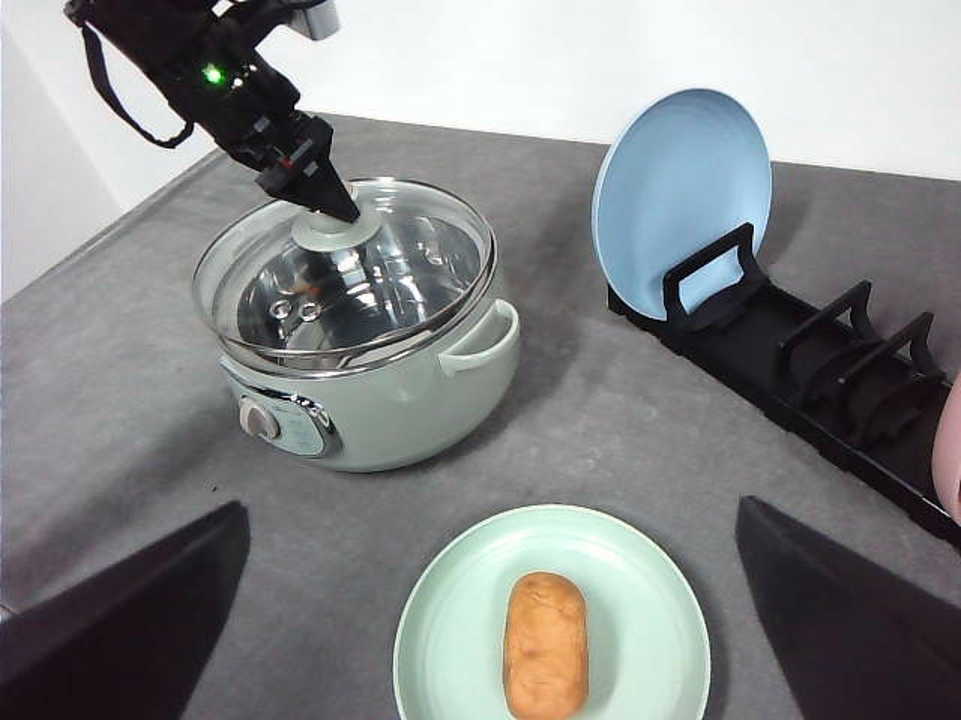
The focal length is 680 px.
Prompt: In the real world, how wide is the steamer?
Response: 21.6cm

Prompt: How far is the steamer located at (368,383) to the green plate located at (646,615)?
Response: 24.7cm

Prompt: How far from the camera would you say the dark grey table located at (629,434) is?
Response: 56.9cm

